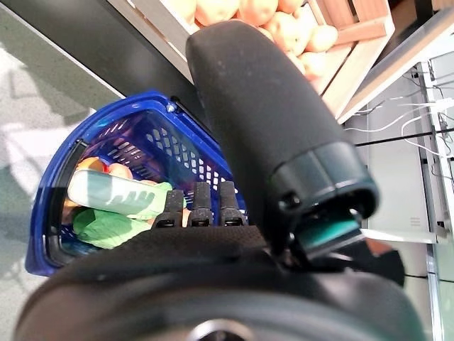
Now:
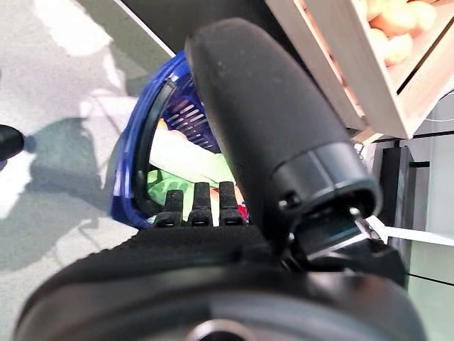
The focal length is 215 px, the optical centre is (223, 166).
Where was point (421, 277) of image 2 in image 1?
hidden
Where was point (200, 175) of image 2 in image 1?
[136, 208]
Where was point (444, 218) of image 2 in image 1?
[382, 217]
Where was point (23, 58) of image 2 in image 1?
out of view
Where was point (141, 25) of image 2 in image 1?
[78, 64]
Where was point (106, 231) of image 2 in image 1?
hidden
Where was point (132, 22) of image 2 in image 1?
[68, 61]
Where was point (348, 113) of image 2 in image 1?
hidden
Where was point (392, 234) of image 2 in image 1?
hidden
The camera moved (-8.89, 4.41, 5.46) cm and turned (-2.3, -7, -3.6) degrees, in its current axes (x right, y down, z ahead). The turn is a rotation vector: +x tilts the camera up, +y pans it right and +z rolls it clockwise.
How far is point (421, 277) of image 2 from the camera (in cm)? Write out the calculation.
Same point in image 1: hidden, so can't triangulate
Depth ≈ 136.6 cm
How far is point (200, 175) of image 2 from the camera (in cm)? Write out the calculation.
Same point in image 1: (136, 208)
Lens distortion: small
Without the rotation = (136, 208) rotated by (2.3, 7, 3.6) degrees = (164, 193)
Parallax in x = 164 - 200 = -36 px
Pixels from centre = 164 - 223 = -59 px
Depth = (focal length * move right - pixels from centre * move ahead) / parallax = (215 * (-8.89) - (-59) * 5.46) / (-36) = (-1911.35 - (-322.14)) / (-36) = -1589.21 / (-36) = 44.1 cm
